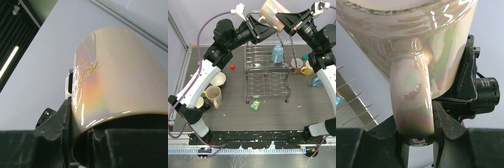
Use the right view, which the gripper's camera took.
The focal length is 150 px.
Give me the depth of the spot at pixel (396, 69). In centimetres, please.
7.9 centimetres

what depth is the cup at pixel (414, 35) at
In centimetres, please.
7.4 centimetres

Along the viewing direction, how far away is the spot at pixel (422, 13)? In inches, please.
2.7 inches

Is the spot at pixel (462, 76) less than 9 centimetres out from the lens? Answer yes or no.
no

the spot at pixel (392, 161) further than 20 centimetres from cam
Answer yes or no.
no

